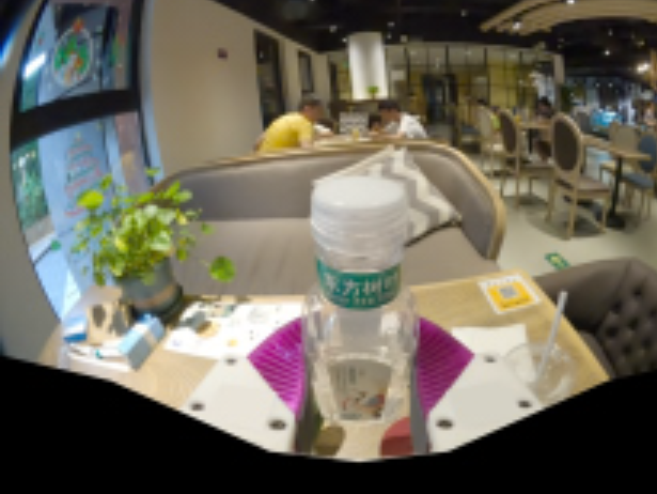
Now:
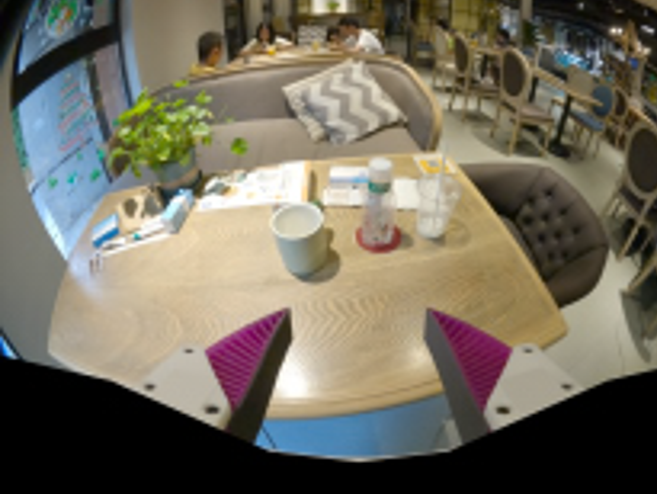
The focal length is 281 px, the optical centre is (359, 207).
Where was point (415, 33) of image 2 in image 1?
[457, 116]
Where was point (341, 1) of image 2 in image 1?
[380, 86]
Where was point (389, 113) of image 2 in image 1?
[439, 212]
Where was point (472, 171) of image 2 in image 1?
[549, 284]
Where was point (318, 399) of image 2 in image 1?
out of view
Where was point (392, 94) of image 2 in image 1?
[441, 187]
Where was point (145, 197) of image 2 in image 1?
[114, 309]
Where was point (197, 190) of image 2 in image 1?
[171, 318]
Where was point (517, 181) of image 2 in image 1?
[602, 285]
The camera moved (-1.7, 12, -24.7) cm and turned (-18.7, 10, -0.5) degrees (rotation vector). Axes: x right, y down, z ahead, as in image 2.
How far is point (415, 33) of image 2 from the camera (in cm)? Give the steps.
In image 1: (457, 116)
Lens distortion: too large to triangulate
Depth by eye: about 519.1 cm
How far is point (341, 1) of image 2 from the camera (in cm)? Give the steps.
In image 1: (380, 86)
Lens distortion: too large to triangulate
Depth by eye: about 394.7 cm
